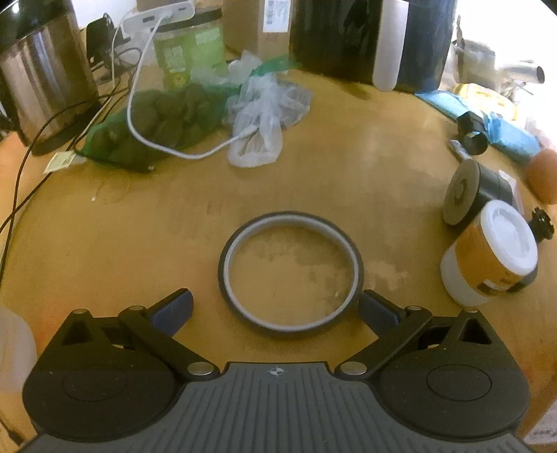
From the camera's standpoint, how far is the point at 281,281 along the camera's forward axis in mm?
163

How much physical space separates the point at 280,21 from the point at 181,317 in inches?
15.60

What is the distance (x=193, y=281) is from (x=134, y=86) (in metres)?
0.18

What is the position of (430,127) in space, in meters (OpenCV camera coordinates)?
(0.205, -0.141, 0.279)

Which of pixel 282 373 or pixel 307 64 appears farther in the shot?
pixel 307 64

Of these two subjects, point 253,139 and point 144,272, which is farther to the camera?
point 253,139

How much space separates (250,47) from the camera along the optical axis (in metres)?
0.33

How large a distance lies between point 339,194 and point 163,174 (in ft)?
0.52

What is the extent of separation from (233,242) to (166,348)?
0.11m

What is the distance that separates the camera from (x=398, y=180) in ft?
0.71

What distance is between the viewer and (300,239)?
7.08 inches

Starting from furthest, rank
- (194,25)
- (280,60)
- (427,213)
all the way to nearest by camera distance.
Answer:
(280,60), (194,25), (427,213)

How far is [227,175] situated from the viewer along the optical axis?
0.21 metres

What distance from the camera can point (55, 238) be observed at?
0.18 metres

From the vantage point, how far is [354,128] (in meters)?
0.26

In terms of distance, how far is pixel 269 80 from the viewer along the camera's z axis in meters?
0.25

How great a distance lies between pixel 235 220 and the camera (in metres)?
0.19

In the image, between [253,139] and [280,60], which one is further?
[280,60]

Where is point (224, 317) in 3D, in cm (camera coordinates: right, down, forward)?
(-3.2, 5.1, 14.8)

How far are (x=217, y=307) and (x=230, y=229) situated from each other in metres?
0.06

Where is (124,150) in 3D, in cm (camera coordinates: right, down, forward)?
(-14.4, -7.9, 20.6)

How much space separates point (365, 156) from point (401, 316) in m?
0.18

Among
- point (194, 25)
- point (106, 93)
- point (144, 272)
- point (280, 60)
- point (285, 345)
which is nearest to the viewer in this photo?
point (285, 345)
